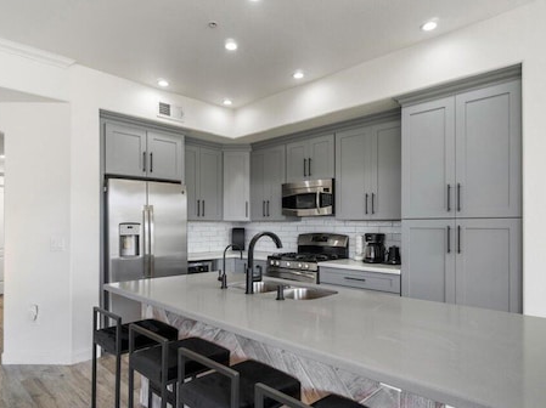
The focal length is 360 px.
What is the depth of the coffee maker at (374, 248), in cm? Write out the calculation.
Opposite edges: (374, 232), (374, 263)
True size ≈ 32.8 cm
Size in the image = 263 − 232 = 31 px
Distance = focal length × true size ÷ size in the image = 360 × 32.8 ÷ 31 = 380.9 cm
